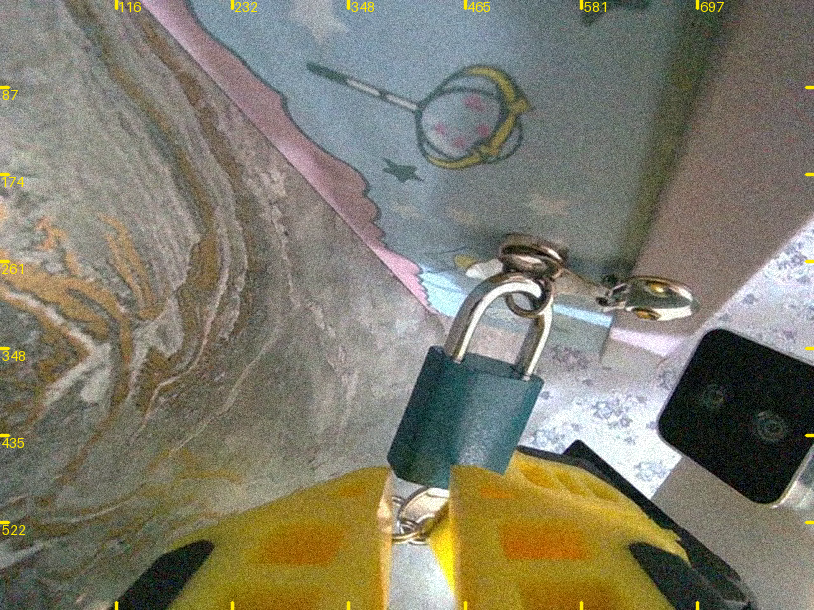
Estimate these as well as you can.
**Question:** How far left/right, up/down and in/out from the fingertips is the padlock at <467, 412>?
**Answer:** Right by 0.008 metres, then up by 0.016 metres, then forward by 0.004 metres.

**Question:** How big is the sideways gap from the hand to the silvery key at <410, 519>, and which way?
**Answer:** Left by 0.002 metres.

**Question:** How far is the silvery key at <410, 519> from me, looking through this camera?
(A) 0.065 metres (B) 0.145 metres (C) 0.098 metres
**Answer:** (C) 0.098 metres

